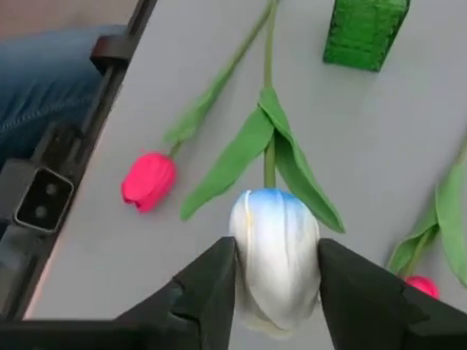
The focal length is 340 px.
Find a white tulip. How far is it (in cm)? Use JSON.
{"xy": [272, 256], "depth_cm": 9.8}
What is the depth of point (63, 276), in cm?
26.4
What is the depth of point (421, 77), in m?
0.29
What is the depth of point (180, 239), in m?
0.27
